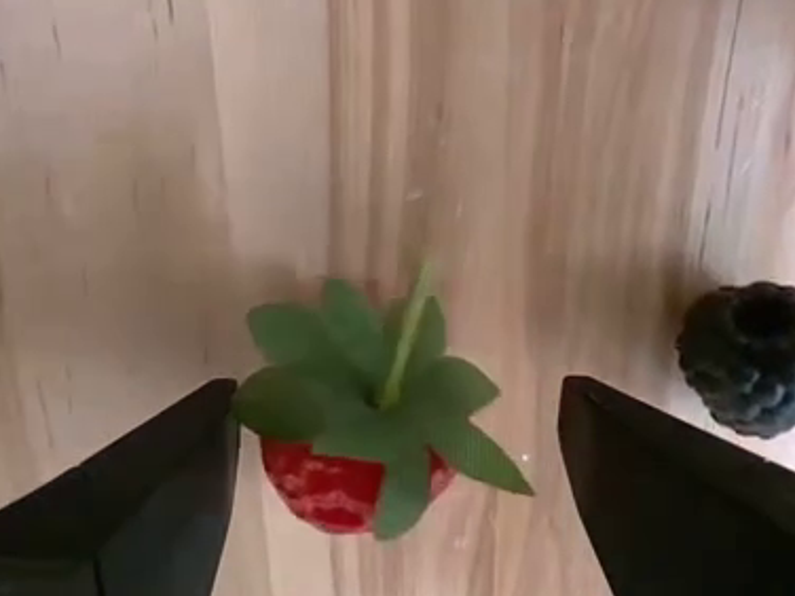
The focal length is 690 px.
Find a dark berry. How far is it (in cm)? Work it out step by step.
Pixel: (757, 356)
Edge pixels: (730, 286), (790, 430)
Size in pixels = √((790 - 730)² + (430 - 286)²) = 156 px
Physical size ≈ 2.4 cm
Depth = focal length · physical size / size in pixels = 690 · 2.4 / 156 = 10.6 cm
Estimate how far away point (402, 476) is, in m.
0.106
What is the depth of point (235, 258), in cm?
11.0
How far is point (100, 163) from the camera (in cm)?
10.3
